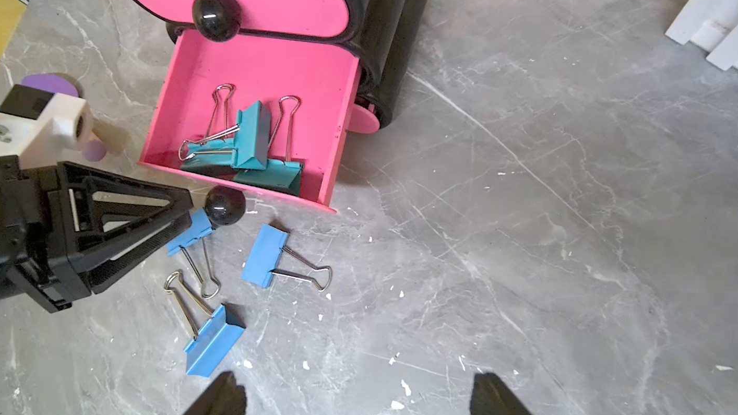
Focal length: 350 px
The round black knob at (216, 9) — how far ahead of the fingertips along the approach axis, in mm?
Roughly 190 millimeters

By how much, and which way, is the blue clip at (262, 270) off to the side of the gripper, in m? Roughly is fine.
Left by 0.08 meters

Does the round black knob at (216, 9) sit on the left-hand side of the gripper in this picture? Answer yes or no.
Yes

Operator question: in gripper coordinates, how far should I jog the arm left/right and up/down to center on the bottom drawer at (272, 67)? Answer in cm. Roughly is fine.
Left by 7 centimeters and up by 4 centimeters

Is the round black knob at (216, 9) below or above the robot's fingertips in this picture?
Above

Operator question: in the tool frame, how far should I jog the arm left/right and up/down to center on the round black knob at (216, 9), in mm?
Left by 89 millimeters and up by 84 millimeters

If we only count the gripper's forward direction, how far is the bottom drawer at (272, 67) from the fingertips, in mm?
Roughly 262 millimeters

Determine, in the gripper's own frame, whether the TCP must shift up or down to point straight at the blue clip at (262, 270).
Down

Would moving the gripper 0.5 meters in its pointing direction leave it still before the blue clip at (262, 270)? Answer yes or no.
No

